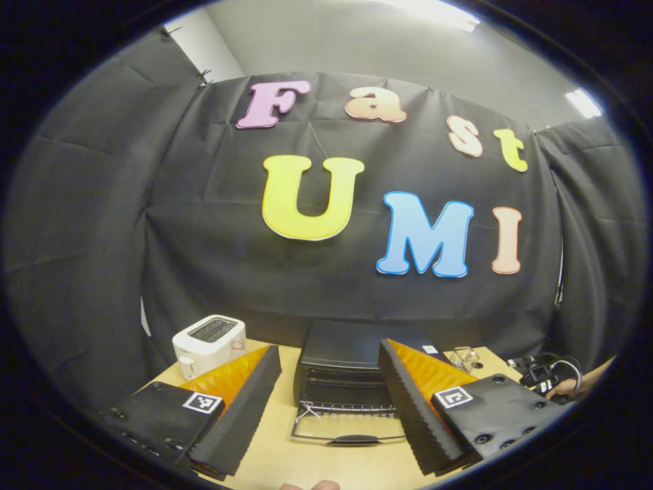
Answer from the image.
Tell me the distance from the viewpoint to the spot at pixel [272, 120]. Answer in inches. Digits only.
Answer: 30.1
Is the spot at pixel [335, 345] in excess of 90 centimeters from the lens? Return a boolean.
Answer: false
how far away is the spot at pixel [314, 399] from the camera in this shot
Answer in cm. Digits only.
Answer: 40.4
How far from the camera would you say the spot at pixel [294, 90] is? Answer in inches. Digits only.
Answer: 30.5
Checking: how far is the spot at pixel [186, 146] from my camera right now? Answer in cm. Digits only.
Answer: 70.3
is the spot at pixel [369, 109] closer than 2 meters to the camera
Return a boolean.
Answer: true
